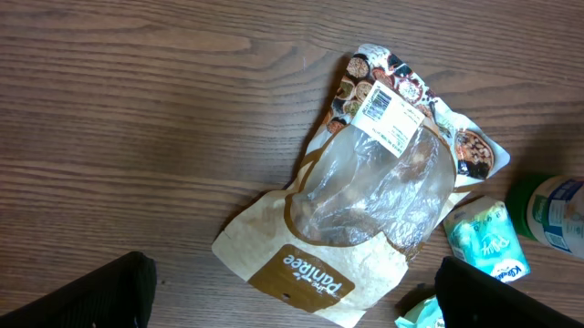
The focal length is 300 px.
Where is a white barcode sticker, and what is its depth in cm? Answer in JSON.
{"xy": [388, 118], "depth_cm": 22.1}
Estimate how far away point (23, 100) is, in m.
0.238
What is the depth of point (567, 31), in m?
0.279
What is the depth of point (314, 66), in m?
0.259
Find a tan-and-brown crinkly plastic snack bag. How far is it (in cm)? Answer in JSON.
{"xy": [321, 244], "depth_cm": 22.4}
